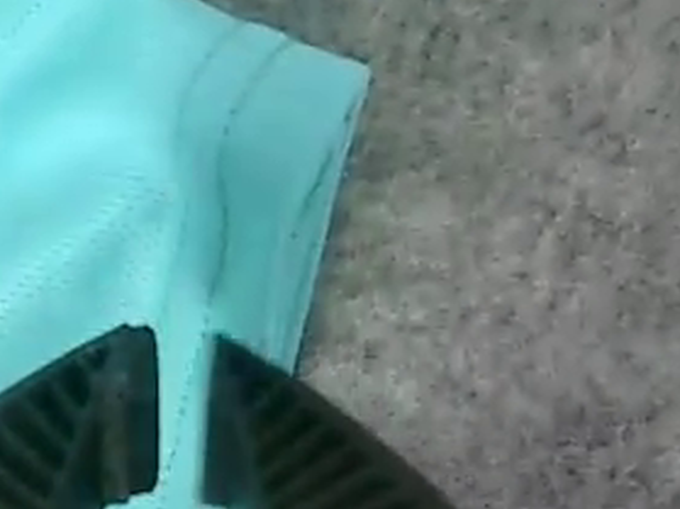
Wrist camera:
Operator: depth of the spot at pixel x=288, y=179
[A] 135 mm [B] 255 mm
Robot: [A] 135 mm
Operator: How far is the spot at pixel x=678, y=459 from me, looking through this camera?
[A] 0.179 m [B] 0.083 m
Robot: [A] 0.179 m
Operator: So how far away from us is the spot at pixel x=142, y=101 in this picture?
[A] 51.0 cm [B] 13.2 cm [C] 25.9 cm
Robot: [B] 13.2 cm
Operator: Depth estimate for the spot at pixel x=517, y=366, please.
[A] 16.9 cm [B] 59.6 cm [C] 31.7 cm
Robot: [A] 16.9 cm
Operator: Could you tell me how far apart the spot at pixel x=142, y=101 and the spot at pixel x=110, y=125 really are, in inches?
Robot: 0.2 in
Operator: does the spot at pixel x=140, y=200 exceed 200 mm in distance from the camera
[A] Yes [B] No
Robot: [B] No
